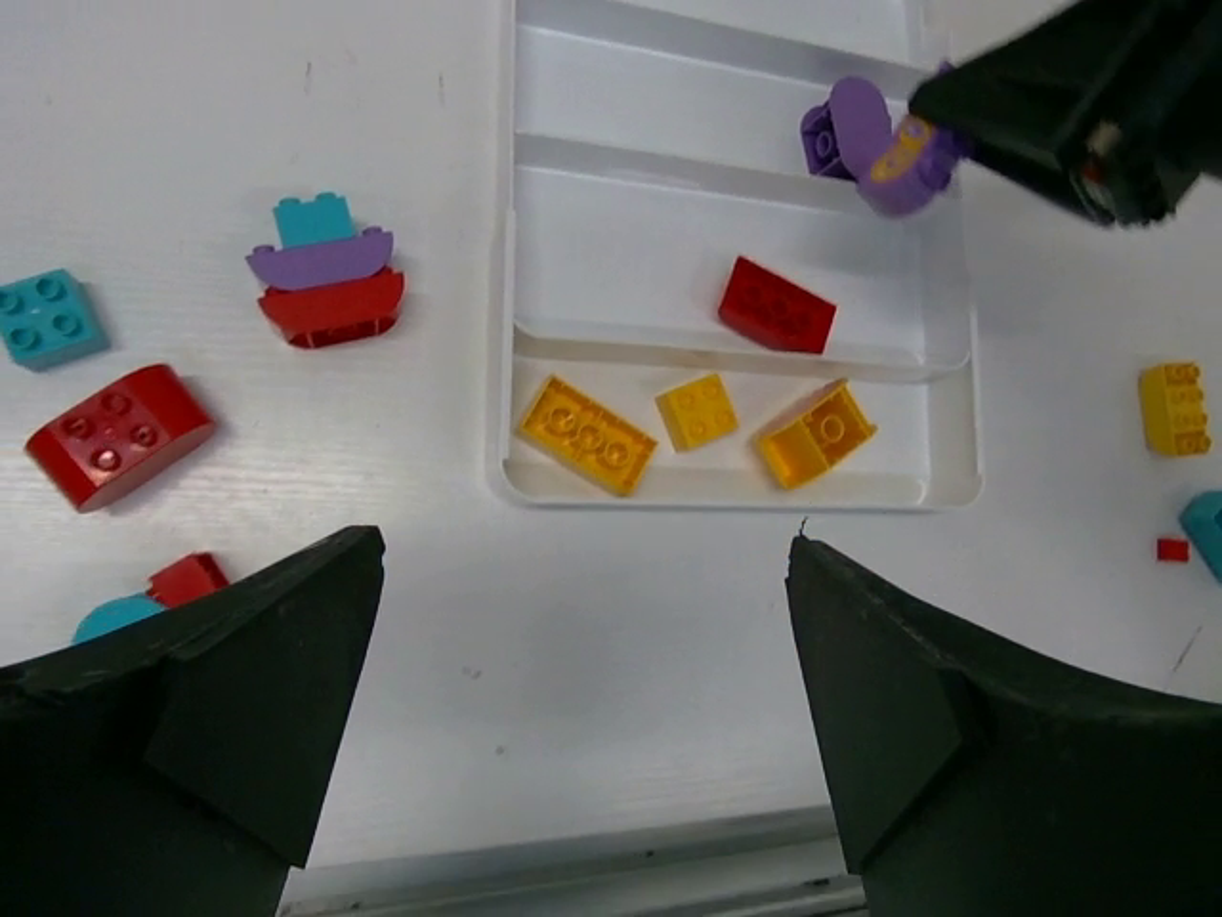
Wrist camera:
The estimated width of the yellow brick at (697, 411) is 1.3 inches.
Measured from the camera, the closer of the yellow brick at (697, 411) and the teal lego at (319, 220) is the teal lego.
